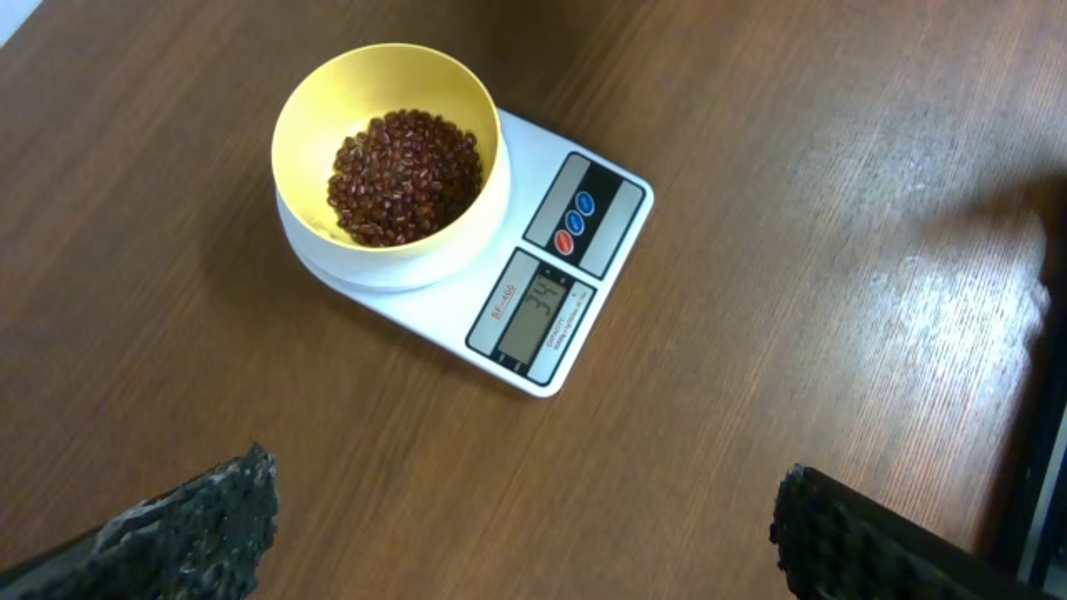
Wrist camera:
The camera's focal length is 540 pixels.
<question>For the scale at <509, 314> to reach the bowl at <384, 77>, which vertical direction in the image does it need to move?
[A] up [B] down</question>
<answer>[A] up</answer>
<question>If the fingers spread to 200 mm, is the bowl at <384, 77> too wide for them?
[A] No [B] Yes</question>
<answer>[A] No</answer>
